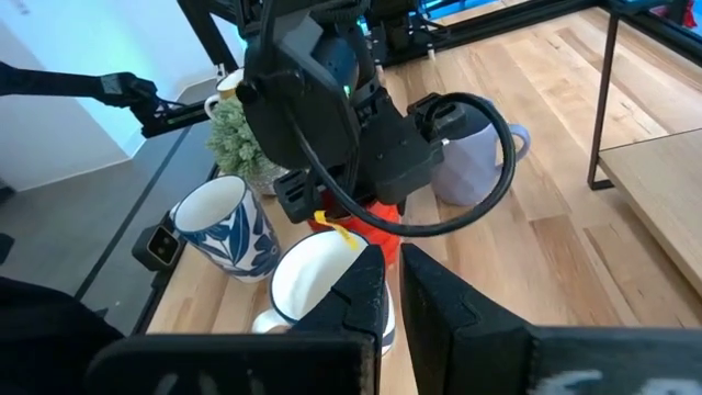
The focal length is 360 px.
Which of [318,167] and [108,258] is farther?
[108,258]

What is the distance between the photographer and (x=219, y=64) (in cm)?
74.3

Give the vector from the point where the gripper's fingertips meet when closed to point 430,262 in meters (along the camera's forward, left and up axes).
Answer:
(-0.019, -0.008, 0.002)

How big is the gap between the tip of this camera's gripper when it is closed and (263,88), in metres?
0.121

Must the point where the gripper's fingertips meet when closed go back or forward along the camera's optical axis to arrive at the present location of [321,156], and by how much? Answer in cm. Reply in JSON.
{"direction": "forward", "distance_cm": 9.6}

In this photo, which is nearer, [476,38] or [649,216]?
[649,216]

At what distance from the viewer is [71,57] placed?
2653 millimetres

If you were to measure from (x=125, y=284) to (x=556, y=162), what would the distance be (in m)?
2.119

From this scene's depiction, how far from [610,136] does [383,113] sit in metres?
0.315

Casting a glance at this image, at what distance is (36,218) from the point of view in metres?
2.756

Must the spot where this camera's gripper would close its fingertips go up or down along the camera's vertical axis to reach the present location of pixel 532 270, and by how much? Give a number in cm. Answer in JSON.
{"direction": "down", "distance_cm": 4.9}

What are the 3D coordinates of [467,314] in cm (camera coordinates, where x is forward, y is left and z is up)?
(6.4, -2.0, -2.1)

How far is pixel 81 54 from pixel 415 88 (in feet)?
10.483

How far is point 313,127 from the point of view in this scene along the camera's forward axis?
7.68 inches

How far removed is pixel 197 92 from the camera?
3.401m

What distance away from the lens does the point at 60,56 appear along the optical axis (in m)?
2.580

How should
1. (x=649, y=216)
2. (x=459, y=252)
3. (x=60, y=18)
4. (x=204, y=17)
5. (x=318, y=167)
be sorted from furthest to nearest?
(x=60, y=18), (x=204, y=17), (x=459, y=252), (x=649, y=216), (x=318, y=167)

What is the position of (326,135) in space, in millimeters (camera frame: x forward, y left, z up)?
(198, 17, 35)

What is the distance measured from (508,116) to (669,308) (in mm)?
305

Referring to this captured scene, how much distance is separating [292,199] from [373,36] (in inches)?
21.93

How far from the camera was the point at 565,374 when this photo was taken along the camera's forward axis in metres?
0.036

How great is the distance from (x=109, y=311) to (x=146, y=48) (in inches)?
100.65

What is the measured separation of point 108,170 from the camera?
3.020 m

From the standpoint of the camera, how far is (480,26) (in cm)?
71.0

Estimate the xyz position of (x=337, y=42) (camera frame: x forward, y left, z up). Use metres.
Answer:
(0.214, 0.012, 0.094)

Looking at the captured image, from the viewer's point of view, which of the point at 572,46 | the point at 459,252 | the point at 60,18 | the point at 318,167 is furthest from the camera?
the point at 60,18

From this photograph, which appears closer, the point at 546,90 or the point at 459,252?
the point at 459,252
